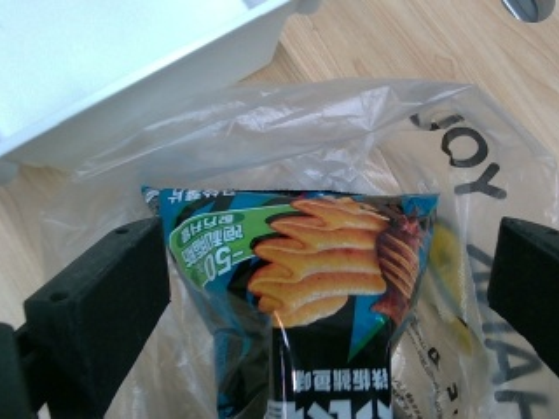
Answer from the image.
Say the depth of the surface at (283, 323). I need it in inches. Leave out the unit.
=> 5.2
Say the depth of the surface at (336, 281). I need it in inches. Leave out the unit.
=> 5.8
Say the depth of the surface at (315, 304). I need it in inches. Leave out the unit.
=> 5.5
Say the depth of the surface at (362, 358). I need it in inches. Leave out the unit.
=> 5.1
